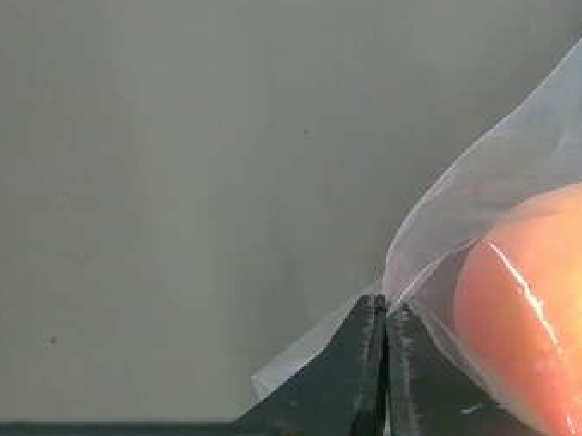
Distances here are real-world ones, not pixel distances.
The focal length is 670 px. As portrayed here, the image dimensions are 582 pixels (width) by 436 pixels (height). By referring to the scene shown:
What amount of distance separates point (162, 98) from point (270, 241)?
2.50 inches

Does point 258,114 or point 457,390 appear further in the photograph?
point 258,114

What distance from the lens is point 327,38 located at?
0.781 feet

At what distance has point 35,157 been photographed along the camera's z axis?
245mm

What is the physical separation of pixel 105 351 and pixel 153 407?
2.5 cm

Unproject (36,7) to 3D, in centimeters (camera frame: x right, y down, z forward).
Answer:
(-9.0, -7.5, 25.3)

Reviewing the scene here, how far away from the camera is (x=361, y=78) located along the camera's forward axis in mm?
234

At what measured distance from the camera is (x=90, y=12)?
0.822 feet

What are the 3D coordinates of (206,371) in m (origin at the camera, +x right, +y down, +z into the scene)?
(-0.027, 0.051, 0.227)

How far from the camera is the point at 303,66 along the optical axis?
9.35 inches

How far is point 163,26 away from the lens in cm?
24.6

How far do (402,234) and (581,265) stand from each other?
2.83 inches

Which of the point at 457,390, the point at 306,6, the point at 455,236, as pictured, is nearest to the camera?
the point at 457,390

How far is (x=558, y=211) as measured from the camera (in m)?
0.171

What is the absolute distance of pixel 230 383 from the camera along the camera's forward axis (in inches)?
8.87

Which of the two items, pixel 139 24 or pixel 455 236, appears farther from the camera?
pixel 139 24

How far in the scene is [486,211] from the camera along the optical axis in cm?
22.2

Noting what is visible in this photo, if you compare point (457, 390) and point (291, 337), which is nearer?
point (457, 390)

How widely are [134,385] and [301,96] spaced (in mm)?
112

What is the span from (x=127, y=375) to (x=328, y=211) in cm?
8.6

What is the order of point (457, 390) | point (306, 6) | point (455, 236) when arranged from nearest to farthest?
point (457, 390) → point (455, 236) → point (306, 6)

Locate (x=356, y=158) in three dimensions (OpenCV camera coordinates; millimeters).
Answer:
(23, -20, 230)

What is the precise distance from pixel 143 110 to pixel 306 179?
6.2 centimetres
